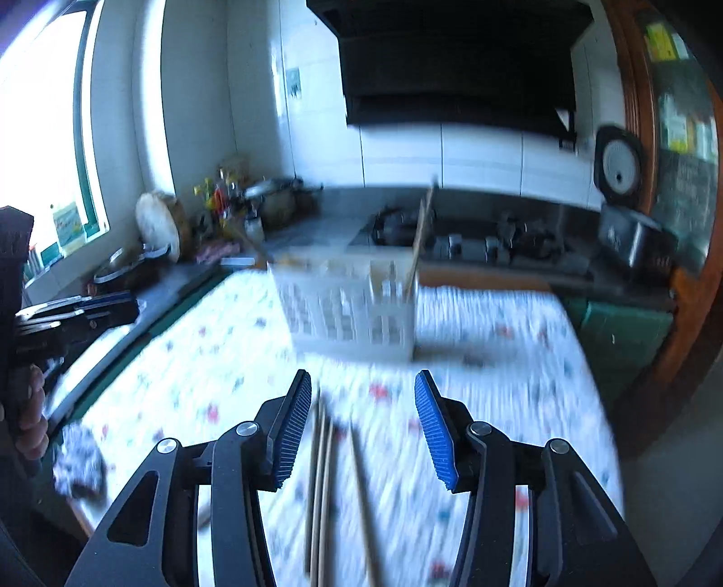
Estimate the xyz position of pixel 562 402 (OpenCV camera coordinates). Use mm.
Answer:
(270, 127, 284)

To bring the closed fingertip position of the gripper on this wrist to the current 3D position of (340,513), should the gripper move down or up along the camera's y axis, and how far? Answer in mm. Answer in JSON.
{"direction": "down", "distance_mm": 162}

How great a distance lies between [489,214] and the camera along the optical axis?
99.7 cm

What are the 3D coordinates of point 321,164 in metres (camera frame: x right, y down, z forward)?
(-0.170, -0.635, 1.111)

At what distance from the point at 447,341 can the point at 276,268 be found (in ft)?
0.900

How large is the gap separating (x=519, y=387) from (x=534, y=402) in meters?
0.032

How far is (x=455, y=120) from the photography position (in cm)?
81.2

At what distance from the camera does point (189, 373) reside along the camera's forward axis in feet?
1.283

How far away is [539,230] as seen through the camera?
75.1cm

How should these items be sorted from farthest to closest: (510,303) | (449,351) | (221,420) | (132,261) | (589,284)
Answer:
(132,261), (589,284), (510,303), (449,351), (221,420)

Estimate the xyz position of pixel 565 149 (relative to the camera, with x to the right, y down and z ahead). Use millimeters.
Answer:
(819, -632, 747)

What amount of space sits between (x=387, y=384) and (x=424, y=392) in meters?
0.261

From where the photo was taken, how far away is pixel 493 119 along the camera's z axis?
760mm

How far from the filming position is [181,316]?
2.417 ft

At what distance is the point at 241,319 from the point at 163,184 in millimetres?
878

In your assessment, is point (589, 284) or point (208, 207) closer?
point (589, 284)

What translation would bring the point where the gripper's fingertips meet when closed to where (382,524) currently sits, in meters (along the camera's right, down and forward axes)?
(0.020, 0.166, 0.072)

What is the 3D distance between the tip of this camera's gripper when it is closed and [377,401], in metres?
0.220

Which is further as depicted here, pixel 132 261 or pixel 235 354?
pixel 132 261

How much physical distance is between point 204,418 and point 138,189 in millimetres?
1206

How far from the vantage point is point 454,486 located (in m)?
0.063

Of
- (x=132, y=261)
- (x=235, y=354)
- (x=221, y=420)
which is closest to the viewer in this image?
(x=221, y=420)

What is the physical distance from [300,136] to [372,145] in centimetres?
33.3

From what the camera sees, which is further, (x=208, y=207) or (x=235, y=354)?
(x=208, y=207)

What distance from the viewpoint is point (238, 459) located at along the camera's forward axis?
0.062m

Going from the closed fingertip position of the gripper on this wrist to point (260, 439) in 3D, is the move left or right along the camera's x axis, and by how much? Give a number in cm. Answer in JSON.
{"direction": "left", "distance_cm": 3.1}

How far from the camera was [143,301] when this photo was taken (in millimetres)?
679
